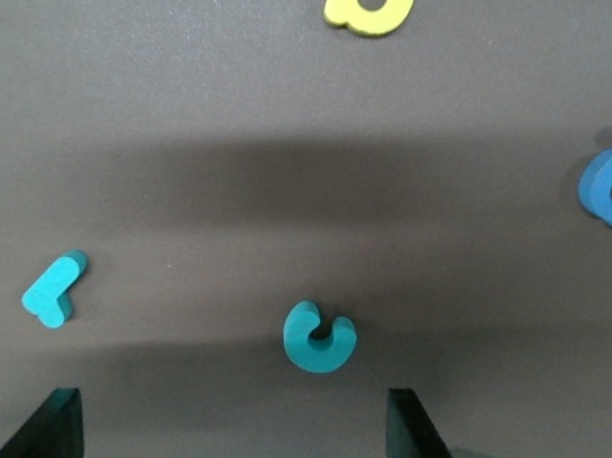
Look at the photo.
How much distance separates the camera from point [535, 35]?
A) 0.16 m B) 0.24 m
A
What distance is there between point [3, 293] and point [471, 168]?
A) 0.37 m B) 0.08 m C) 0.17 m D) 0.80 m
C
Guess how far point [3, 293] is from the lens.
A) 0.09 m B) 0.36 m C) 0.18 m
C
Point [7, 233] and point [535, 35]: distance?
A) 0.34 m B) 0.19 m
B
